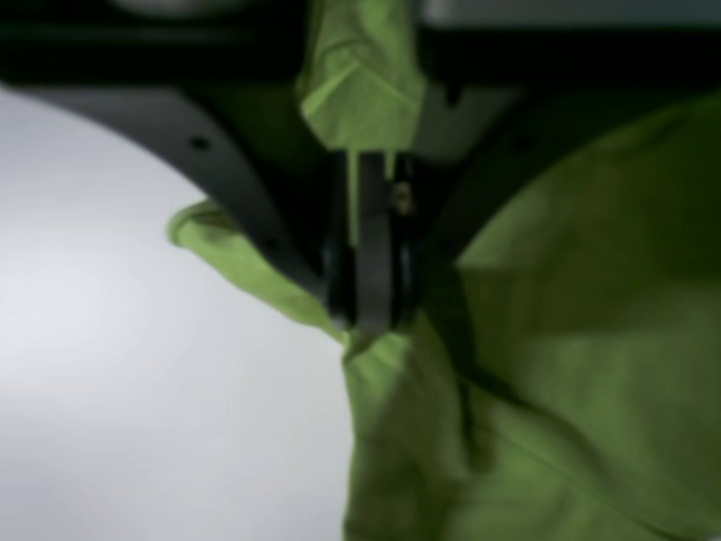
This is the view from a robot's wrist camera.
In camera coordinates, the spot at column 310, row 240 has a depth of 8.8 centimetres.
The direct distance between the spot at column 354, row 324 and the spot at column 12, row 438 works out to 15.4 centimetres.
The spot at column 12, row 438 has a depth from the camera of 16.9 centimetres.
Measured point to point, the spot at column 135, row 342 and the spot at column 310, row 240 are 12.2 centimetres apart.
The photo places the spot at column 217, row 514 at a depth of 16.7 centimetres.
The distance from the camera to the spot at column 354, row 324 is 10.4 centimetres.
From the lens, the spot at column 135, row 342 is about 17.5 centimetres away.
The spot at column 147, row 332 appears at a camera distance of 17.6 centimetres.
